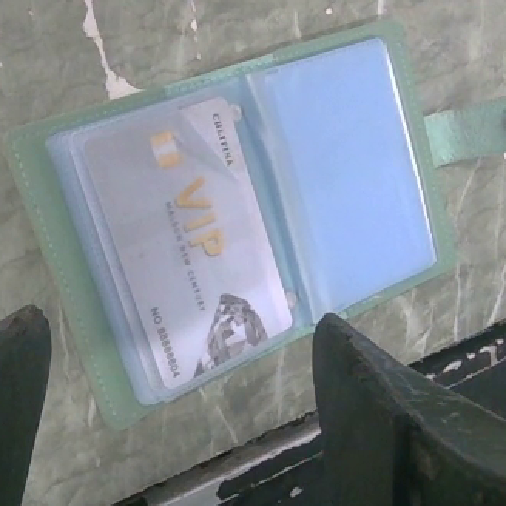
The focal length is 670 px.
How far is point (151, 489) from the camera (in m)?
0.237
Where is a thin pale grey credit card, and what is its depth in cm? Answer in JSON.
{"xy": [178, 213], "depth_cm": 21.8}
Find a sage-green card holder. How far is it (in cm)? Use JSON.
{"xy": [233, 193], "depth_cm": 22.8}
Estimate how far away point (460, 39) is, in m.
0.281
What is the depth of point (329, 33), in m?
0.256
